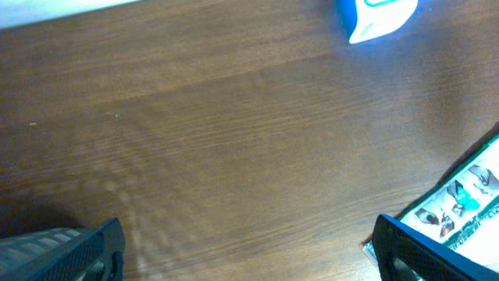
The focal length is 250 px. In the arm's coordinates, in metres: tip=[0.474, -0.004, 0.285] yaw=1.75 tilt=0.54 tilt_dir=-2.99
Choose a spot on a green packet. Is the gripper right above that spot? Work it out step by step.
Green packet: pixel (453, 213)
Spot straight below the gripper: (245, 178)
Error right in the picture ~ 0.323 m
Error up in the picture ~ -0.050 m
Picture right, in the arm's axes = (cos(yaw), sin(yaw)) = (cos(1.75), sin(1.75)) = (-0.178, 0.984)
Picture up, in the arm's axes = (-sin(yaw), cos(yaw)) = (-0.984, -0.178)
Move = error right * picture right + error up * picture up = 0.323 * (-0.178, 0.984) + (-0.050) * (-0.984, -0.178) = (-0.008, 0.327) m
New position = tip + move = (0.474, -0.004) + (-0.008, 0.327) = (0.466, 0.323) m
Length of the move = sqrt((-0.008)**2 + 0.327**2) = 0.327 m
Lined up (within 0.02 m)? 0.327 >= 0.02, so no
